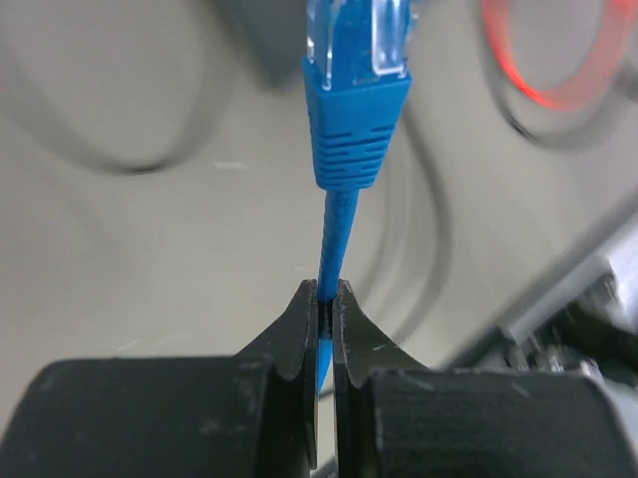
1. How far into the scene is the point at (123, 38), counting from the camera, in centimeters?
25.4
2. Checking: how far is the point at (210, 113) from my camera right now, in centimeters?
28.4
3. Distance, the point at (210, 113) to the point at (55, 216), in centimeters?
12.8
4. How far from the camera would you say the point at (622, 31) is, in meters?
0.439
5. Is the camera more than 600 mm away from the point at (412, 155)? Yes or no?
No
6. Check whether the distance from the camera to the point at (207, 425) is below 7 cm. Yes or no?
Yes
